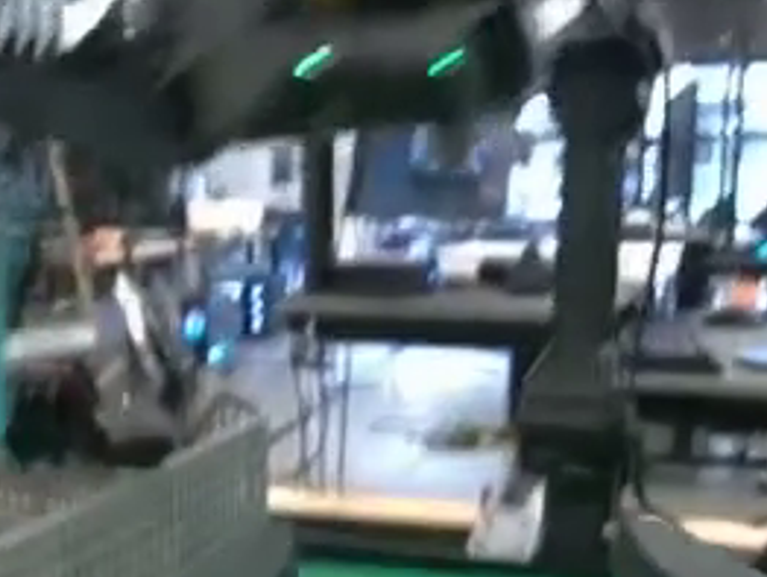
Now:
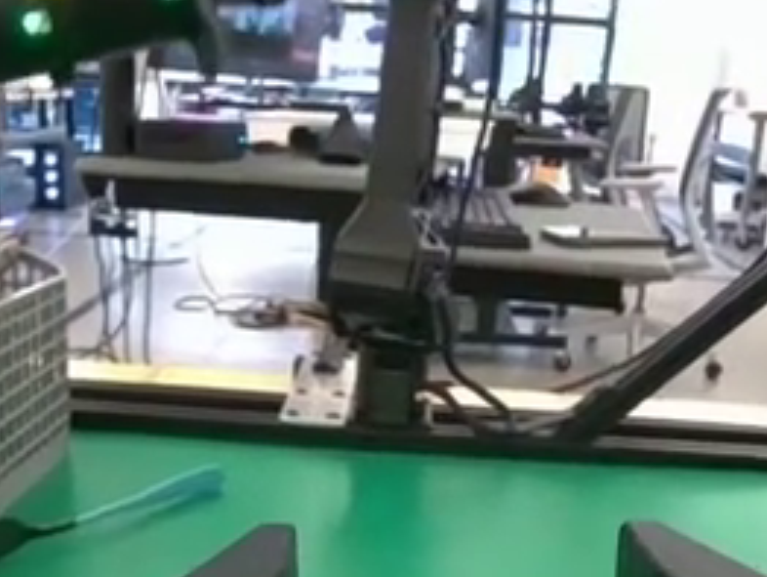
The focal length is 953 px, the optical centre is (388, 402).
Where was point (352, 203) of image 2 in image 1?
[541, 339]
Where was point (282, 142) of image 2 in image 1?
[472, 274]
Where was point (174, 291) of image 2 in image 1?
[368, 413]
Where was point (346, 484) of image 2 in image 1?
out of view
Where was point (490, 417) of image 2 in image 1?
hidden
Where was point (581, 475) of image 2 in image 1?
out of view
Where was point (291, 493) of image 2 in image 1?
out of view
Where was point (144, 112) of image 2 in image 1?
[342, 251]
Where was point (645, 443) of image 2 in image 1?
out of view
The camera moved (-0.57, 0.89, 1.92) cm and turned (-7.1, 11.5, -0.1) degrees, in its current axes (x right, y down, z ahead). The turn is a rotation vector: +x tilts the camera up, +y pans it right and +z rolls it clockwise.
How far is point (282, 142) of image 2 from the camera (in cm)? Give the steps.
Match in image 1: (472, 274)
Lens distortion: small
Without the rotation = (472, 274) rotated by (7.1, -11.5, 0.1) degrees = (280, 150)
Shift in y = 150 - 142 = 8 px, too small to triangulate
Depth ≈ 148.0 cm
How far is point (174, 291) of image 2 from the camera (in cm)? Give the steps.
Match in image 1: (368, 413)
Lens distortion: small
Without the rotation = (368, 413) rotated by (7.1, -11.5, 0.1) degrees = (172, 293)
Shift in x = 172 - 174 = -2 px, too small to triangulate
Depth ≈ 397.7 cm
